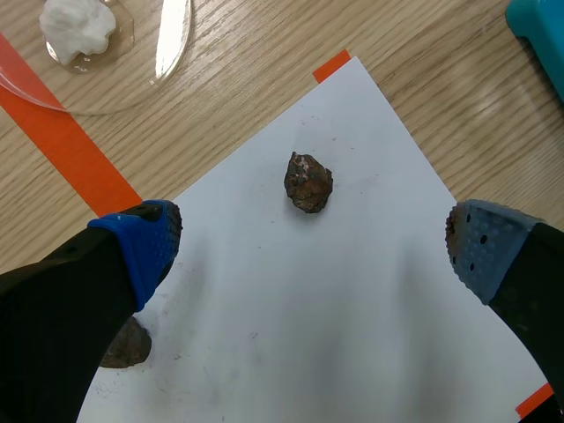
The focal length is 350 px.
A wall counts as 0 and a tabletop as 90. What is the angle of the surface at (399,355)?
90 deg
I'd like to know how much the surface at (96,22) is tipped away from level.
32 deg
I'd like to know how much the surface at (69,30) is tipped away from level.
26 deg
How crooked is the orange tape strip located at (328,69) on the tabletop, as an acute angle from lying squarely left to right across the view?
37 deg
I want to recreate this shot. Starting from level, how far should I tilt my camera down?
82 deg
